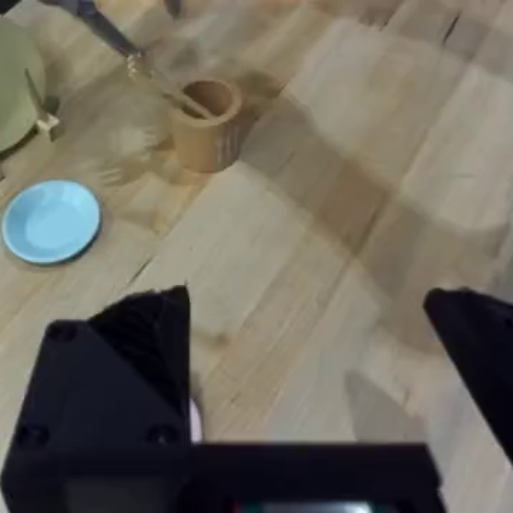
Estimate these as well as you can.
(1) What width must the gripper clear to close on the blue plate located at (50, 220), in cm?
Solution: about 7.8 centimeters
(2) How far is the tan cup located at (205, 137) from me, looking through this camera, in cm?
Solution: about 42.3 centimeters
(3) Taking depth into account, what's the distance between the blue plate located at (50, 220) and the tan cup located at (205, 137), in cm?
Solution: about 14.5 centimeters
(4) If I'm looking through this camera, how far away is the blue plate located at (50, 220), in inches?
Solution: about 16.9 inches
